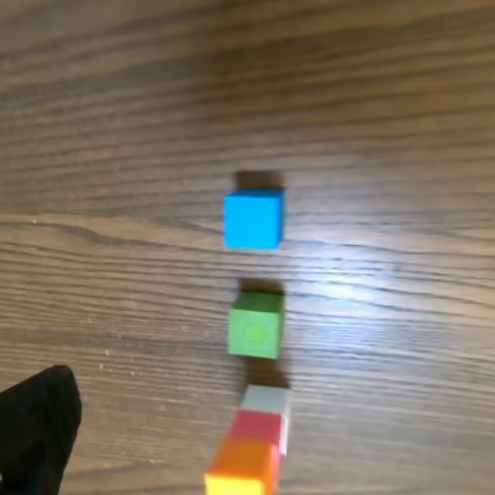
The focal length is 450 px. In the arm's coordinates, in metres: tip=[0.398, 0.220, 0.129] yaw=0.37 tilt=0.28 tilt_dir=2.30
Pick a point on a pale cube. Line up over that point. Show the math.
Pale cube: at (266, 400)
Spot straight below the gripper: (326, 246)
Error right in the picture ~ -0.030 m
Error up in the picture ~ -0.089 m
Picture right, in the arm's axes = (cos(yaw), sin(yaw)) = (cos(0.37), sin(0.37)) = (0.932, 0.362)
Picture up, in the arm's axes = (-sin(yaw), cos(yaw)) = (-0.362, 0.932)
Move = error right * picture right + error up * picture up = -0.030 * (0.932, 0.362) + (-0.089) * (-0.362, 0.932) = (0.004, -0.094) m
Goal = tip + move = (0.398, 0.220) + (0.004, -0.094) = (0.402, 0.126) m
Distance to move = sqrt(0.004**2 + (-0.094)**2) = 0.094 m
Lined up before moving (within 0.02 m)? 0.094 >= 0.02, so no
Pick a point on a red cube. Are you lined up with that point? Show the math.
Red cube: at (255, 426)
Spot straight below the gripper: (326, 246)
Error right in the picture ~ -0.032 m
Error up in the picture ~ -0.087 m
Picture right, in the arm's axes = (cos(yaw), sin(yaw)) = (cos(0.37), sin(0.37)) = (0.932, 0.362)
Picture up, in the arm's axes = (-sin(yaw), cos(yaw)) = (-0.362, 0.932)
Move = error right * picture right + error up * picture up = -0.032 * (0.932, 0.362) + (-0.087) * (-0.362, 0.932) = (0.002, -0.093) m
Goal = tip + move = (0.398, 0.220) + (0.002, -0.093) = (0.400, 0.127) m
Distance to move = sqrt(0.002**2 + (-0.093)**2) = 0.093 m
Lined up (within 0.02 m)? 0.093 >= 0.02, so no
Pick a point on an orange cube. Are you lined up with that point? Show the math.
Orange cube: at (241, 466)
Spot straight below the gripper: (326, 246)
Error right in the picture ~ -0.032 m
Error up in the picture ~ -0.089 m
Picture right, in the arm's axes = (cos(yaw), sin(yaw)) = (cos(0.37), sin(0.37)) = (0.932, 0.362)
Picture up, in the arm's axes = (-sin(yaw), cos(yaw)) = (-0.362, 0.932)
Move = error right * picture right + error up * picture up = -0.032 * (0.932, 0.362) + (-0.089) * (-0.362, 0.932) = (0.002, -0.095) m
Goal = tip + move = (0.398, 0.220) + (0.002, -0.095) = (0.400, 0.125) m
Distance to move = sqrt(0.002**2 + (-0.095)**2) = 0.095 m
Lined up (within 0.02 m)? 0.095 >= 0.02, so no
